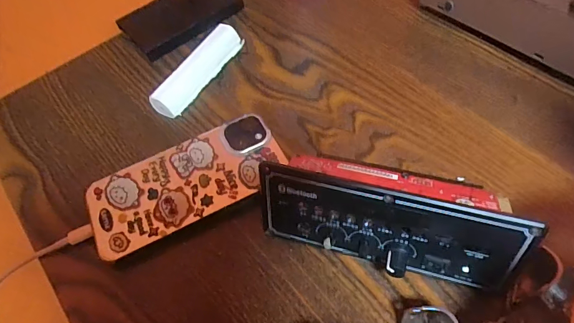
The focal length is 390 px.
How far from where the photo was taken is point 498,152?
29.1 centimetres

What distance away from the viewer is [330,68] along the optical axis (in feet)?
1.152

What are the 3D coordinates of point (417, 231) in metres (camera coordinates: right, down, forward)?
(0.074, 0.040, 0.223)

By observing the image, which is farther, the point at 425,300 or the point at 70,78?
the point at 70,78

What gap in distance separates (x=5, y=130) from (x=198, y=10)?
203 millimetres

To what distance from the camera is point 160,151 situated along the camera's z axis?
0.307m

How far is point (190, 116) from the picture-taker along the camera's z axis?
33.1 centimetres

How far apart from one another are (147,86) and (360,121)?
19.1cm

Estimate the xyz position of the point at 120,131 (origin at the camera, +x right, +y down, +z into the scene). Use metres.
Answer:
(-0.139, -0.025, 0.328)

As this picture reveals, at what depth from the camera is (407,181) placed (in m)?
0.245

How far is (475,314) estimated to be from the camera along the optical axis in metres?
0.231

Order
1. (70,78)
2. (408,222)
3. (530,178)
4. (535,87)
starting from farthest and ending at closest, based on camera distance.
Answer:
1. (70,78)
2. (535,87)
3. (530,178)
4. (408,222)

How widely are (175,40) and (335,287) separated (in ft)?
0.908

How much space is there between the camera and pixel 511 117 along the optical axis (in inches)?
12.07

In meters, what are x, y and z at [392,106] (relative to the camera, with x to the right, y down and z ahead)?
(0.087, -0.045, 0.323)

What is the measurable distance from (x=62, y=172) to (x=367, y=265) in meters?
0.236

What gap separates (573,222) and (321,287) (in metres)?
0.169

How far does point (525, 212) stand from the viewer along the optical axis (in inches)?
10.36

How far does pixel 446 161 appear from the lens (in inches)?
11.45

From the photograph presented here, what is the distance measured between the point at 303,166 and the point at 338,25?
19.5 cm

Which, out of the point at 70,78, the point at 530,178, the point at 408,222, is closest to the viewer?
the point at 408,222

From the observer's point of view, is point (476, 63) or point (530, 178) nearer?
point (530, 178)

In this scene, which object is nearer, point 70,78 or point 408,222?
point 408,222
